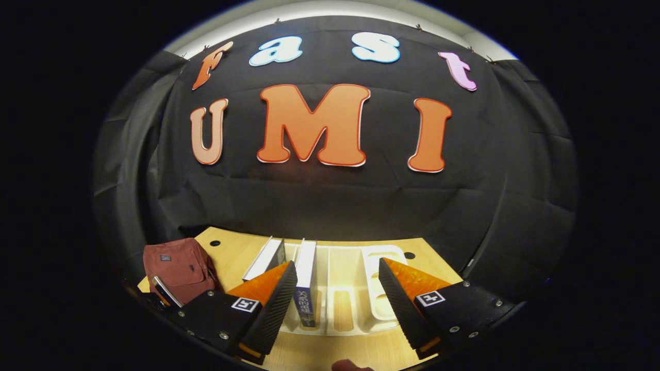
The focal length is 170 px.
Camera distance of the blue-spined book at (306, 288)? Approximately 20 centimetres
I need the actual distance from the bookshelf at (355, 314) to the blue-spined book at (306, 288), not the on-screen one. Approximately 25 centimetres
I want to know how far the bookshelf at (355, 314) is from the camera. Approximately 31 centimetres
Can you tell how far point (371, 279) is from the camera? Approximately 29 centimetres
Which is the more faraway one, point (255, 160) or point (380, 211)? Point (380, 211)
